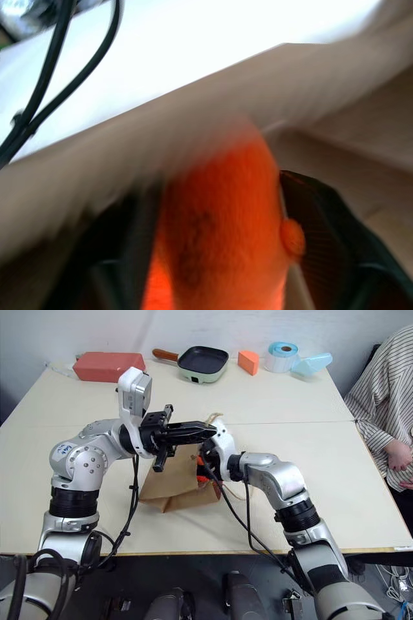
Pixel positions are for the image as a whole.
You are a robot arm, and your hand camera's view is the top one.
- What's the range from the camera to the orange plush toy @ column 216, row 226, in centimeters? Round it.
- About 8 centimeters
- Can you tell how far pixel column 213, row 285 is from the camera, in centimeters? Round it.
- About 7 centimeters
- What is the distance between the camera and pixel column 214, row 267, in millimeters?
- About 72 millimeters
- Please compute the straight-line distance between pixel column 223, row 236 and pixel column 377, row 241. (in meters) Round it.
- About 0.04 meters
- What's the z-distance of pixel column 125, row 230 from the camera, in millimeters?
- About 64 millimeters
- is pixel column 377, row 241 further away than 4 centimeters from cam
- Yes
